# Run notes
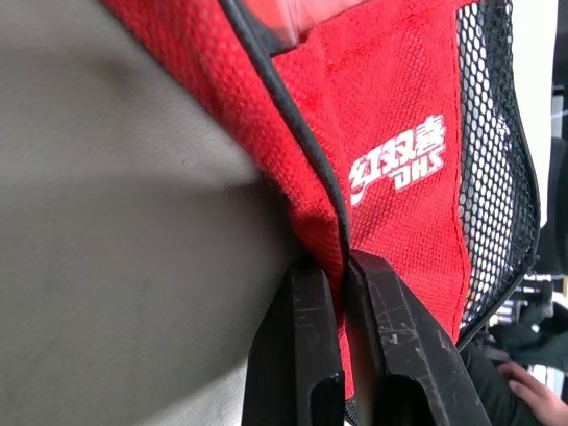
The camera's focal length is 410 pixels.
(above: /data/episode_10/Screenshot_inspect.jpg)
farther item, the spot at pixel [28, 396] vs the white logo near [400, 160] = the white logo near [400, 160]
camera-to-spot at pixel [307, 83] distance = 7.6 cm
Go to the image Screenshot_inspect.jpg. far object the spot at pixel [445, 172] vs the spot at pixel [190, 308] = the spot at pixel [445, 172]
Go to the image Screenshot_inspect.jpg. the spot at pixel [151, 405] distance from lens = 7.8 cm
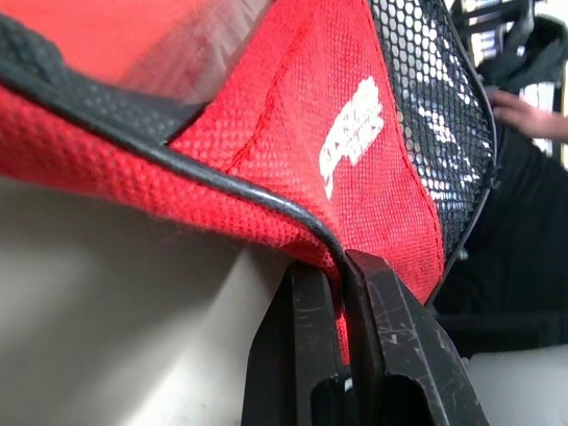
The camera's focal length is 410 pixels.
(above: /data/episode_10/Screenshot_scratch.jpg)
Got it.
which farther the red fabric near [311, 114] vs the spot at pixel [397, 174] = the spot at pixel [397, 174]
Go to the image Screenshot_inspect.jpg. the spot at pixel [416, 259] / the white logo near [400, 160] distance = 3.1 cm
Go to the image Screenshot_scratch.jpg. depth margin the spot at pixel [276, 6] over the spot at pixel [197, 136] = 2.5 cm
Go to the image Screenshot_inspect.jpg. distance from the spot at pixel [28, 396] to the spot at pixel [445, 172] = 12.4 cm
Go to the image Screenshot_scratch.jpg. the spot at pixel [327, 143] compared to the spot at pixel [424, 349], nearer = the spot at pixel [424, 349]
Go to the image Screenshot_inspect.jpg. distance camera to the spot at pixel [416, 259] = 12.3 cm
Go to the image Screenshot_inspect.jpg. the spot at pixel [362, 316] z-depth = 6.9 cm
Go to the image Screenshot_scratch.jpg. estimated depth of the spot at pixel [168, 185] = 6.3 cm
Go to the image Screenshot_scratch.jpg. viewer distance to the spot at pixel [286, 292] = 7.4 cm
